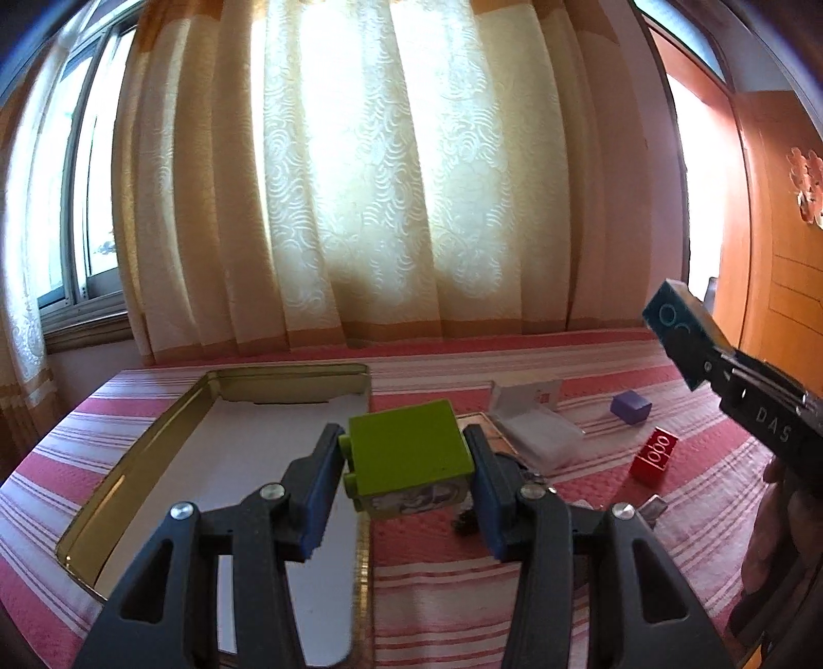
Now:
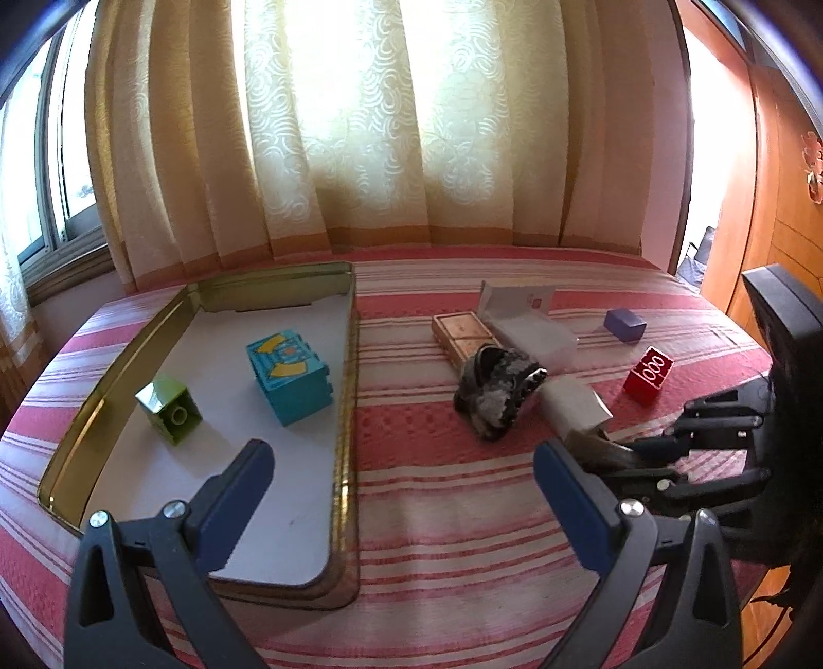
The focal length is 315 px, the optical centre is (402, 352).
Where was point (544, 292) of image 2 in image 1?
[551, 386]
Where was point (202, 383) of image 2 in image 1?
[220, 470]
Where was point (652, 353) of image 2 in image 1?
[657, 433]
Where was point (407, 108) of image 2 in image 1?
[417, 203]
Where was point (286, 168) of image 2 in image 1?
[303, 261]
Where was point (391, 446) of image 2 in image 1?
[405, 545]
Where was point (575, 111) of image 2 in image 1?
[576, 192]
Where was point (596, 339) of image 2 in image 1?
[602, 426]
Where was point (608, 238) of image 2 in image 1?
[613, 315]
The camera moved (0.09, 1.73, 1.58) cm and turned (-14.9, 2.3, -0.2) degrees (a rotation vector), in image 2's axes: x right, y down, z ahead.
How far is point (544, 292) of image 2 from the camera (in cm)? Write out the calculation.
In image 1: (551, 386)
Lens distortion: too large to triangulate
Estimated depth ≈ 29.4 cm
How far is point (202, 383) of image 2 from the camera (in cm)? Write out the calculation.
In image 1: (220, 470)
Lens distortion: too large to triangulate
Estimated depth ≈ 22.4 cm
